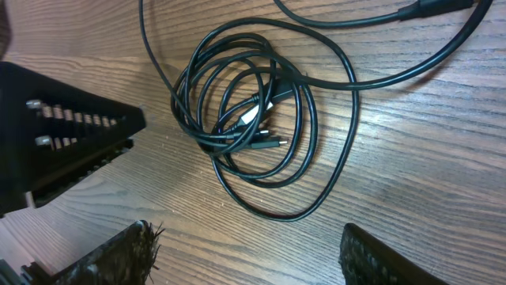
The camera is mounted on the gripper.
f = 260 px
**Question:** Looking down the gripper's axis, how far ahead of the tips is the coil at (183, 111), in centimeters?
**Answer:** 17.1 centimeters.

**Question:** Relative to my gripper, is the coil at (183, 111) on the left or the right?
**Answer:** Left.

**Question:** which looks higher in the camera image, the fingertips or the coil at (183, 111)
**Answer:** The coil at (183, 111).

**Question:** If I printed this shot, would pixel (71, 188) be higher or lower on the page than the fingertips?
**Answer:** Higher.

